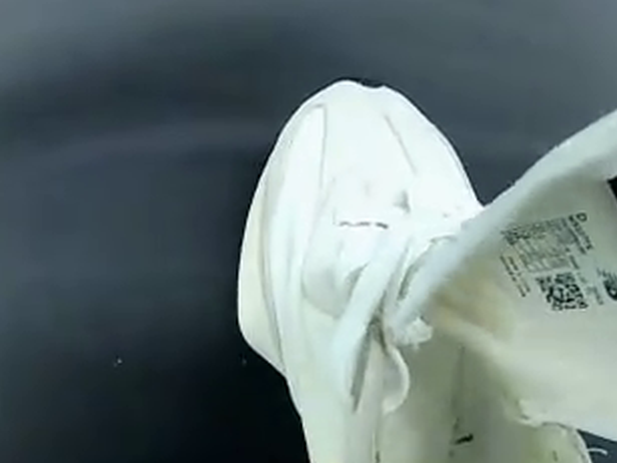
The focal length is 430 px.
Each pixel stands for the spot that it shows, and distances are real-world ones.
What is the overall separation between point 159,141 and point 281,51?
0.102 metres

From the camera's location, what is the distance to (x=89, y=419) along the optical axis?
0.562 ft

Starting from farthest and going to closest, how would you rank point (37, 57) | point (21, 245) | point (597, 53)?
point (597, 53) → point (37, 57) → point (21, 245)

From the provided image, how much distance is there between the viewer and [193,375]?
0.601 ft

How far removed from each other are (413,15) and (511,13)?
10.9 cm

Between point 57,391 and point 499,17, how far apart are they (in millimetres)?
422

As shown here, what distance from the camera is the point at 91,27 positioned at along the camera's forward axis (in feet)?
0.934

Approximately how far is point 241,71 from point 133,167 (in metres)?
0.092

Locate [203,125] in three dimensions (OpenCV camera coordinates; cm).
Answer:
(-6.3, -6.4, 24.1)

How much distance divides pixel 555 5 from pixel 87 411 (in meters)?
0.521

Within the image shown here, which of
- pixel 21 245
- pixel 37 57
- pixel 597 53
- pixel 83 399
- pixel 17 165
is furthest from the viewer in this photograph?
pixel 597 53

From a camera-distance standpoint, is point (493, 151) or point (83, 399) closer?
point (83, 399)

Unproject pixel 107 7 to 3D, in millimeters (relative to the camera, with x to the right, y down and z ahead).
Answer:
(-174, -197, 296)

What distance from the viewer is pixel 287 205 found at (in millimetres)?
136

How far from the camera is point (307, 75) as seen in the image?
0.261 metres

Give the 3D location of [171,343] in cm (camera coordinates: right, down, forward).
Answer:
(-6.6, 5.1, 18.9)

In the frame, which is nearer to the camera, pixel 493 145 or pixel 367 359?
pixel 367 359

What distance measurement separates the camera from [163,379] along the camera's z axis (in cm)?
18.2

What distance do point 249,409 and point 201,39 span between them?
24.4 centimetres

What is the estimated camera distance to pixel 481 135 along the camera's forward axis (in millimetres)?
251

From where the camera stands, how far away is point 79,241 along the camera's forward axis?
20.9cm

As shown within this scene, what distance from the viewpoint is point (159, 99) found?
0.250m

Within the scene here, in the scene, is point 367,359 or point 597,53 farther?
point 597,53
